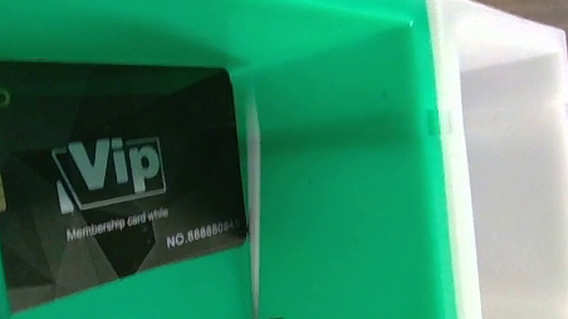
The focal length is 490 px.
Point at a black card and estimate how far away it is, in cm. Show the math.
Pixel: (114, 180)
Endpoints: (101, 65), (128, 273)
Apparent size = sqrt((128 - 101)^2 + (273 - 65)^2) = 210 px
Actual size ≈ 5.4 cm
Distance from the camera = focal length * actual size / apparent size = 490 * 5.4 / 210 = 12.6 cm
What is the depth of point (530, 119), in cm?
21.5
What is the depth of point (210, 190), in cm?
14.9
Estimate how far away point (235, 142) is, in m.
0.16
